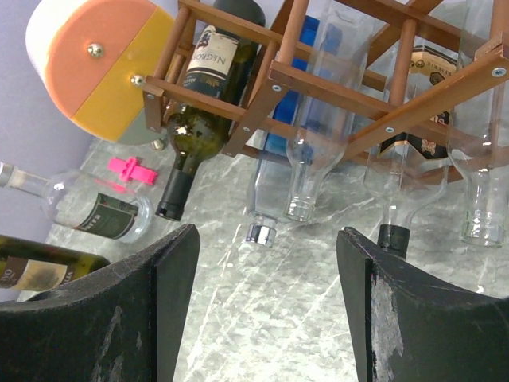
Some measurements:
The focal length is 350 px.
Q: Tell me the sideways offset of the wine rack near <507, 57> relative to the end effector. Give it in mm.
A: 129 mm to the right
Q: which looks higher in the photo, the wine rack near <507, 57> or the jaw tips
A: the wine rack near <507, 57>
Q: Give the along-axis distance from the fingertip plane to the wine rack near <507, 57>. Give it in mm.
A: around 94 mm
